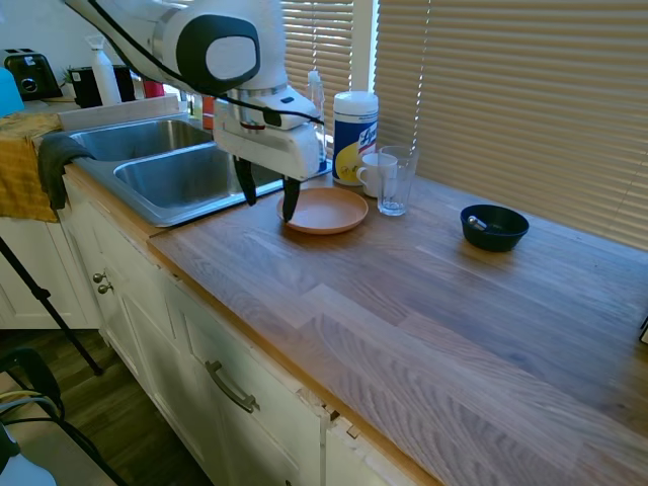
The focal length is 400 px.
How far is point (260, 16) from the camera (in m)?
0.479
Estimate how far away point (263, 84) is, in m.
0.527
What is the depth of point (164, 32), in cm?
43.7
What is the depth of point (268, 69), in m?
0.521
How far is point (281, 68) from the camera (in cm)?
53.9
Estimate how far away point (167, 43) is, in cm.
43.5
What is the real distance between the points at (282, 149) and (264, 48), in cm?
13.3
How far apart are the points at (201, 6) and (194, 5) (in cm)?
1.0
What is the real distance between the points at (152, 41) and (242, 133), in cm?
18.7
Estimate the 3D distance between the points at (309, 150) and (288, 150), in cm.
3.3
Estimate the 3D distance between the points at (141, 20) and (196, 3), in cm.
7.5
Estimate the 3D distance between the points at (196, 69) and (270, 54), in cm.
11.4
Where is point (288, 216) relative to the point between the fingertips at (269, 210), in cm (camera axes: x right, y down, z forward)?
3.5, 1.3, -3.4
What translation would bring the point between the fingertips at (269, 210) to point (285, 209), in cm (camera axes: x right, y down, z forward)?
3.1, 0.2, -4.6
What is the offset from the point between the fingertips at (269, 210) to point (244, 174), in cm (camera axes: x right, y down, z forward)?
-3.9, -5.8, -2.3
